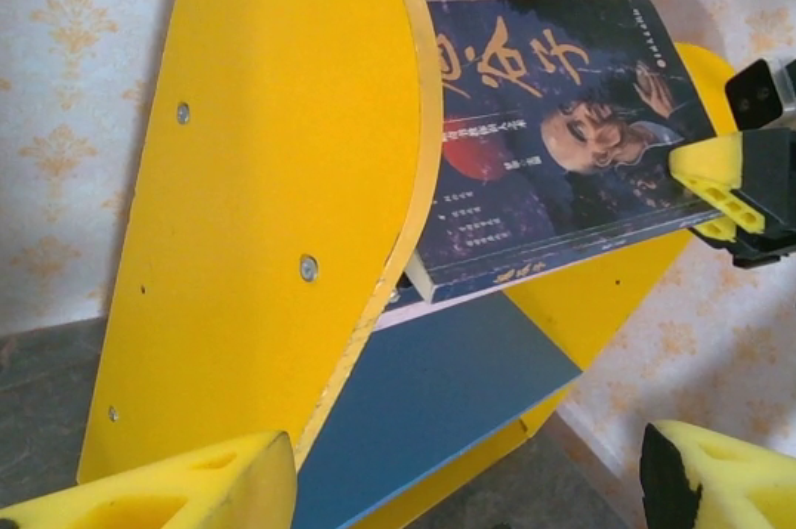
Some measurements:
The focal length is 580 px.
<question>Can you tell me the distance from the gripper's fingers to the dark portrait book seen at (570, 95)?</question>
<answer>25.9 cm.</answer>
